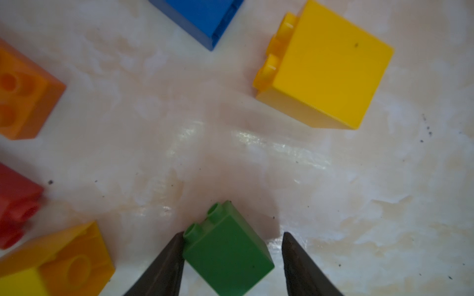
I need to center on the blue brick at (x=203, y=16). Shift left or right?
Should be left.

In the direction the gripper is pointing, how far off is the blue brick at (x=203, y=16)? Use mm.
Approximately 25 millimeters.

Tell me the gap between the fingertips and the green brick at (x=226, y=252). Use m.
Approximately 0.012 meters.

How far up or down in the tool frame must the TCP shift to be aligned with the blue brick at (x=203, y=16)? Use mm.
Move the gripper 102 millimeters up.

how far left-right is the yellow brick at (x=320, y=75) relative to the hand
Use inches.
About 1.3 inches to the right, I think.

